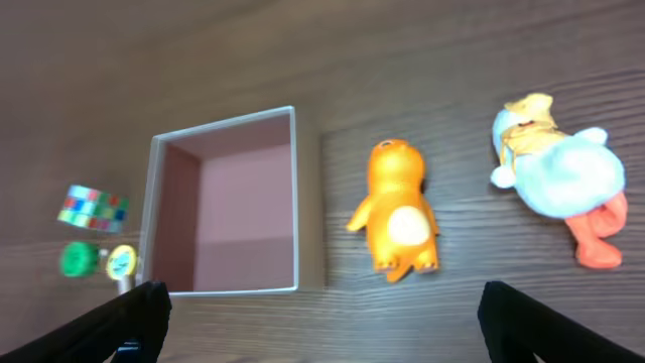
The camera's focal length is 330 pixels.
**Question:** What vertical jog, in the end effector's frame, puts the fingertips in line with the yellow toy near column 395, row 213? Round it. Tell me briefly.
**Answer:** Go 9 centimeters down.

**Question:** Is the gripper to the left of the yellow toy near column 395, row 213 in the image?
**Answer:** Yes.

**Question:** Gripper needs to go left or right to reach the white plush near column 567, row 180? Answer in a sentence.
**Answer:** The white plush near column 567, row 180 is positioned to the gripper's right.

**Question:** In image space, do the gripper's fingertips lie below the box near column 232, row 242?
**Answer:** Yes.

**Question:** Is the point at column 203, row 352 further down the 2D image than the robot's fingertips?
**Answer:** Yes.

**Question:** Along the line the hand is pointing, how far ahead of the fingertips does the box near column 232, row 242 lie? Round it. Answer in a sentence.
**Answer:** Along the tool axis, the box near column 232, row 242 sits beyond the tool tip by 29 centimeters.

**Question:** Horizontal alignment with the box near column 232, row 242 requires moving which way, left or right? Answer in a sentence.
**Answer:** The side of the gripper that the box near column 232, row 242 is on is the left.

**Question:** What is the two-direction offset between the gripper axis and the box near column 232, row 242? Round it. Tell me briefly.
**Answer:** Move the gripper 12 centimeters left and 19 centimeters down.

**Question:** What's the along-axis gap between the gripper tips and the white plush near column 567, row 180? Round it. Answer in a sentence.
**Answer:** To be level with the white plush near column 567, row 180, the gripper must still advance 18 centimeters.

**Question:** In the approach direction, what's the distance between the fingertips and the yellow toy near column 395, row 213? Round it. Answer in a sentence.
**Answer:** Measured along the approach axis, the fingertips are short of the yellow toy near column 395, row 213 by 20 centimeters.

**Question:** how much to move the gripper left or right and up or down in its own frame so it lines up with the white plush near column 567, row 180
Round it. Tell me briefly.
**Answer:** Move 21 centimeters right and 4 centimeters down.

